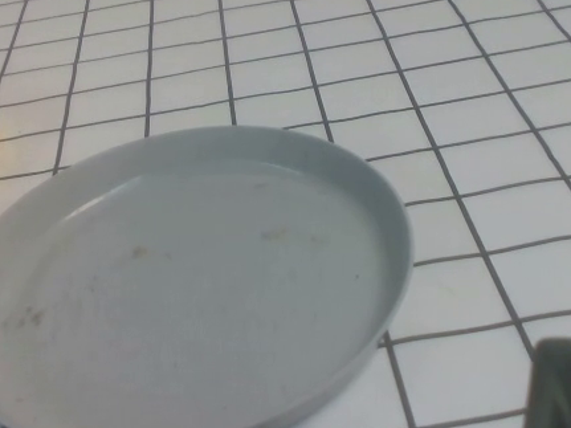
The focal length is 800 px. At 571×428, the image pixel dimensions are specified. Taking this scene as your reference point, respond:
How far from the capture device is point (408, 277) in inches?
12.02

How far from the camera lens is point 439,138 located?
0.40 metres

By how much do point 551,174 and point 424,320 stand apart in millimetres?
106

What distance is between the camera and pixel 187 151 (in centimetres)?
40.5

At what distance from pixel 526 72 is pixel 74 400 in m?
0.29

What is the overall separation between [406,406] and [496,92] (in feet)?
0.69

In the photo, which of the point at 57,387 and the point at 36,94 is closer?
the point at 57,387

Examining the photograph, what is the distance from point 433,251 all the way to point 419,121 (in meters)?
0.10

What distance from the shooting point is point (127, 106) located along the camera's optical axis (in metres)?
0.47

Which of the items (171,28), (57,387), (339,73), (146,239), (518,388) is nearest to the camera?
(518,388)

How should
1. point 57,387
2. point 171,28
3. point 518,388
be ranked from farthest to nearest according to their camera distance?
point 171,28
point 57,387
point 518,388

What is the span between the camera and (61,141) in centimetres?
45.1

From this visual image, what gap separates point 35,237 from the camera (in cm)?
37.6

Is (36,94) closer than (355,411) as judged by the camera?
No

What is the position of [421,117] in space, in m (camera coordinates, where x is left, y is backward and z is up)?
(-0.071, -0.419, 0.050)

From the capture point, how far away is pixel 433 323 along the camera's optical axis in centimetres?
30.6

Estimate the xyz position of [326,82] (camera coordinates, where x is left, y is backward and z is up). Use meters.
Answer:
(-0.023, -0.460, 0.074)

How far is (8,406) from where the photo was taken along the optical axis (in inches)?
11.83

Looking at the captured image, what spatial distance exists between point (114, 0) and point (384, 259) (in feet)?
1.16

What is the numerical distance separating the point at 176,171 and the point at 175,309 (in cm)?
9.6

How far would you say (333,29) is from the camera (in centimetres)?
51.0

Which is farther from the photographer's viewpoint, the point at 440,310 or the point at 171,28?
the point at 171,28

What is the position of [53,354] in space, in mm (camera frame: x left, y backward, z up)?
(93, -321, -56)
